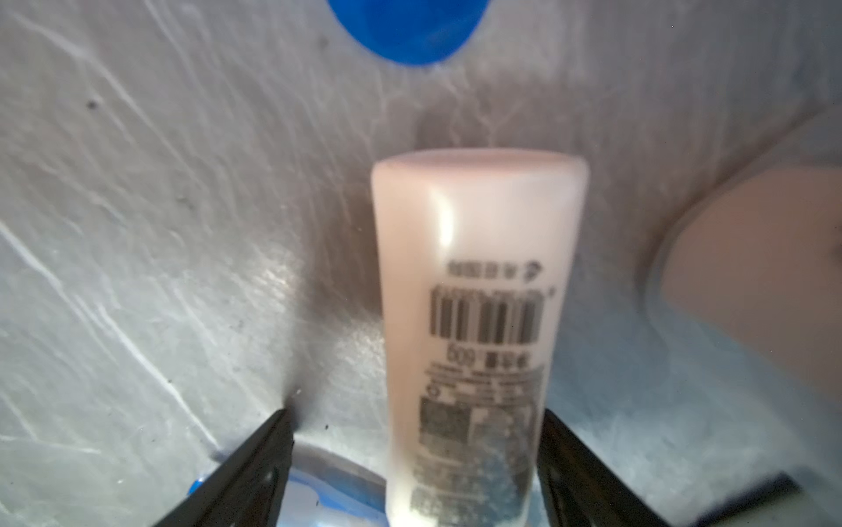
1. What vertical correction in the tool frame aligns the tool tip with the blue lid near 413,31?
9.8 cm up
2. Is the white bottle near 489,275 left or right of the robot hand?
right
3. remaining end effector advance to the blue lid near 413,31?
about 0.6 cm
